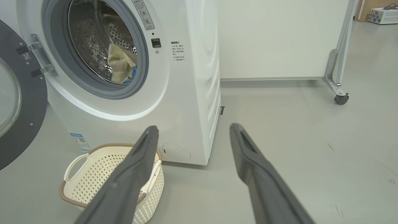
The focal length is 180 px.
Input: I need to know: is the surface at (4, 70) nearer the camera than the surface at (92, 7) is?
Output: Yes.
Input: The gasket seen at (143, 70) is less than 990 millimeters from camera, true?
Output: Yes.
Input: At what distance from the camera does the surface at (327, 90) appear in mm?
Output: Roughly 1047 millimeters.
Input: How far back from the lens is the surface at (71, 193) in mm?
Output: Roughly 550 millimeters.
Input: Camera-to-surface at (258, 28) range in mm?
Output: Roughly 952 millimeters.
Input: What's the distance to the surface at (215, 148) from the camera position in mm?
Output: Roughly 773 millimeters.
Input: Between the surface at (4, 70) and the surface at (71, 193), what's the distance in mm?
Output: Roughly 397 millimeters.
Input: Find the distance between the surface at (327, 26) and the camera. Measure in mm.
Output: Roughly 898 millimeters.
